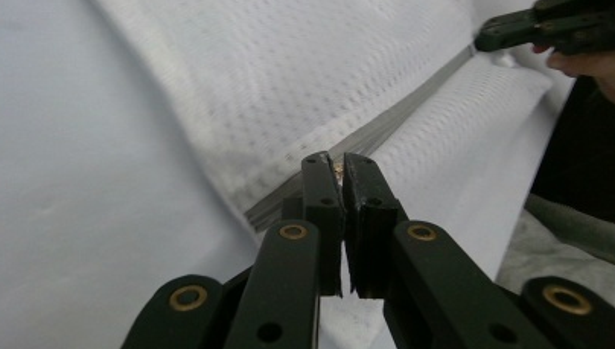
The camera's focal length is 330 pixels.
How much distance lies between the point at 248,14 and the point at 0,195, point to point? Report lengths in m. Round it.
Roughly 0.12 m.
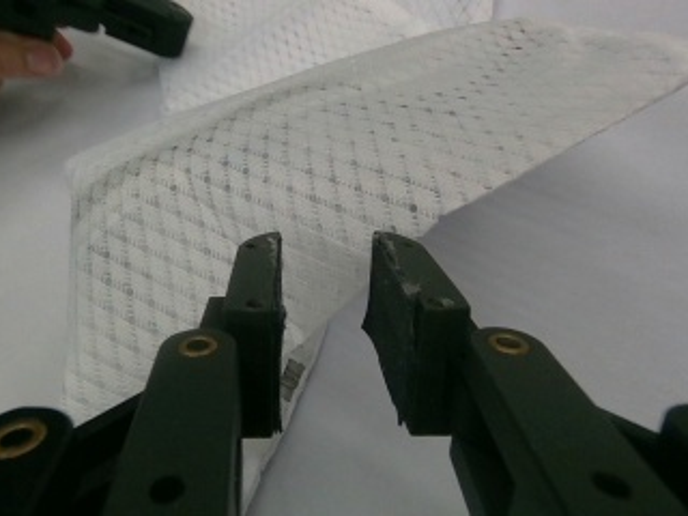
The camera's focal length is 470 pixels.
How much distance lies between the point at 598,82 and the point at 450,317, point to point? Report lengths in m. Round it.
Roughly 0.11 m.
